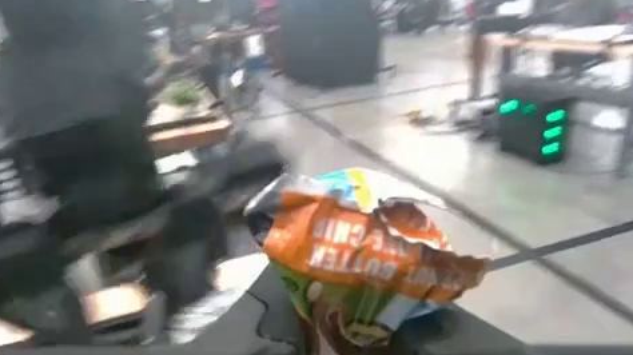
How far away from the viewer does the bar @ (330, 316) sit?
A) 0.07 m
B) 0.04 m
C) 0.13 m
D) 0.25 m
A
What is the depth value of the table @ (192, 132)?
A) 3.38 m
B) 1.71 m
B
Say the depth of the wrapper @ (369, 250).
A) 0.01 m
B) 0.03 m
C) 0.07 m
C
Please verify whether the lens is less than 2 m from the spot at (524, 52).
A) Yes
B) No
B
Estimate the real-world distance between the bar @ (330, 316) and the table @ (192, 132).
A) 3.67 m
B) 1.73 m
B
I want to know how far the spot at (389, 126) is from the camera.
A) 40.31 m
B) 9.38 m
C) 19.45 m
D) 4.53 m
D
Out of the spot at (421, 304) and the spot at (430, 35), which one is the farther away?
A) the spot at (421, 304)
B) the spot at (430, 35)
B
